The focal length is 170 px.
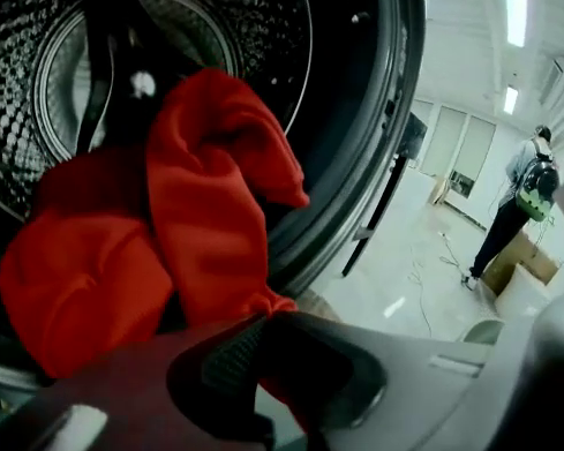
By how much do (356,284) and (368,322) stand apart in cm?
25.9

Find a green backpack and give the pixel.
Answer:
(525,194)

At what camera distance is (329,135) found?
6.02 inches

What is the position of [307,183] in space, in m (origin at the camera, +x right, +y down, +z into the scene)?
(0.025, -0.041, 0.168)

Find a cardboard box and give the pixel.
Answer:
[504, 267]

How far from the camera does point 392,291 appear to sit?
1.02 meters

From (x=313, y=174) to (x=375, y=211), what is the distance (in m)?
0.72

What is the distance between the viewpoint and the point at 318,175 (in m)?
0.17

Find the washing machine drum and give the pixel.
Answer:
(173, 28)

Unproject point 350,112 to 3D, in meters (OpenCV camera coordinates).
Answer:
(0.066, -0.109, 0.147)

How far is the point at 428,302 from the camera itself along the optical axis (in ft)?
3.19

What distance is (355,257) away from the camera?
3.030 ft

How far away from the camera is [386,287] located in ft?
3.39

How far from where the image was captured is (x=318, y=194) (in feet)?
0.58

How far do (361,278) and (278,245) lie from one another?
107.4 cm

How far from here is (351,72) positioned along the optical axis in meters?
0.13

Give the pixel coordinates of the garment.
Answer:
(195, 201)
